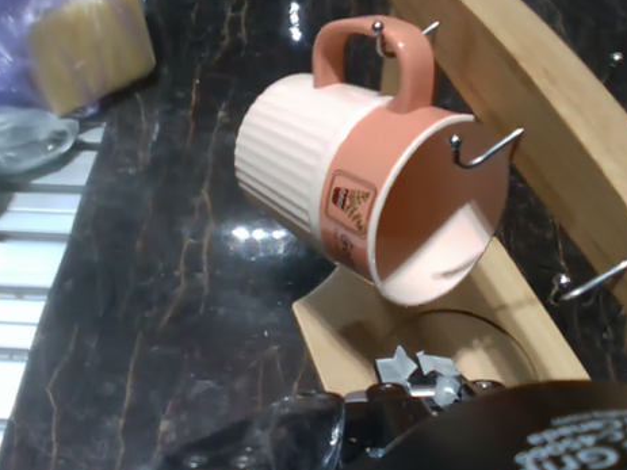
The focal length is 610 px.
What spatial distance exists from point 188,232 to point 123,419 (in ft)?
0.443

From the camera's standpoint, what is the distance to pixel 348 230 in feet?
0.793

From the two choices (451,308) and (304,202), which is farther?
(451,308)

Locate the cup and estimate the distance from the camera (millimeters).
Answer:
(360,175), 235 millimeters

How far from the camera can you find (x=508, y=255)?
1.376 ft

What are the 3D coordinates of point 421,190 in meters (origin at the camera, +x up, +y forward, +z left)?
(0.022, 0.304, -0.054)

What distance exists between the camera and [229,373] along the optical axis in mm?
373

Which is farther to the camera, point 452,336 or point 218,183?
point 218,183

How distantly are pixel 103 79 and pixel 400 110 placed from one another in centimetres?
31.1

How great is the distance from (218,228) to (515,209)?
21.5 centimetres

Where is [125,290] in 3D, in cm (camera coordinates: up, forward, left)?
(-3.7, 40.5, 12.5)

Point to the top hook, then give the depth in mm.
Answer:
[378, 30], 233 mm

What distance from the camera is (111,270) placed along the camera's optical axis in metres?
0.414

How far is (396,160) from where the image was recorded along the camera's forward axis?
0.743ft

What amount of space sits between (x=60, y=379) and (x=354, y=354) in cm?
17.8

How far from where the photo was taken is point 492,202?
11.00 inches

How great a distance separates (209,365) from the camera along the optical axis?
376 millimetres

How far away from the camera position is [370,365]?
1.218 ft

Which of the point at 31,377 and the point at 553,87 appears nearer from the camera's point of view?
the point at 553,87
